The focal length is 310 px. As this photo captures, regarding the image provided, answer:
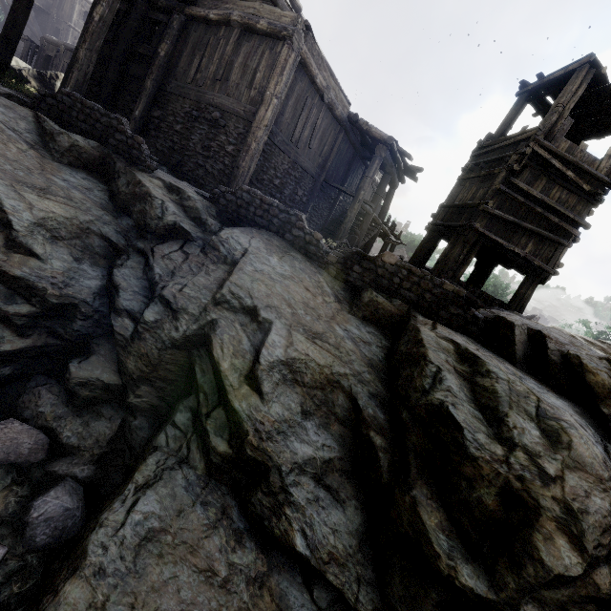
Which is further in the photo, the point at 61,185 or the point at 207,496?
the point at 61,185

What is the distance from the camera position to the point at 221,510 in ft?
13.4

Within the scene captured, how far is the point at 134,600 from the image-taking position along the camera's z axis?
125 inches

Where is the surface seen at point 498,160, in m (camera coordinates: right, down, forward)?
(7.23, -5.41, 11.43)

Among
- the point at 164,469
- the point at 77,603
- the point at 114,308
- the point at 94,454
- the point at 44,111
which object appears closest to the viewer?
the point at 77,603

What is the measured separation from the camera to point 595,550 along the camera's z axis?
10.2 ft

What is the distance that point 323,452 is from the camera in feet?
14.6

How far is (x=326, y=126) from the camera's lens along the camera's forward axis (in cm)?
1248

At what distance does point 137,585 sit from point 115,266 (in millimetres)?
5314

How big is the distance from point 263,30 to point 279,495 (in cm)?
1202

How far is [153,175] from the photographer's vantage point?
714 cm

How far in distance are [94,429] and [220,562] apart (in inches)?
125

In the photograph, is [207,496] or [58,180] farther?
[58,180]

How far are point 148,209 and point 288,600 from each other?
7.18m

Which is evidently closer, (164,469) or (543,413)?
(543,413)

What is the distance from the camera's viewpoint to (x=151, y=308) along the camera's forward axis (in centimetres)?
543

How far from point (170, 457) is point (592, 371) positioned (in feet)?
20.9

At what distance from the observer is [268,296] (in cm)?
557

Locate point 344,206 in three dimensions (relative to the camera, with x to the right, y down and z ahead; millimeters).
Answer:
(2237, -5716, 17672)

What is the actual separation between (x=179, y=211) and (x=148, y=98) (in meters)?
6.91

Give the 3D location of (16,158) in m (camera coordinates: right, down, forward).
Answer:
(-5.26, -2.69, 5.56)

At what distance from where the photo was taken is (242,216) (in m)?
7.41

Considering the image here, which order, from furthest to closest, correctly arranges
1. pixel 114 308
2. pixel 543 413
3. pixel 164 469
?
pixel 114 308 > pixel 164 469 > pixel 543 413
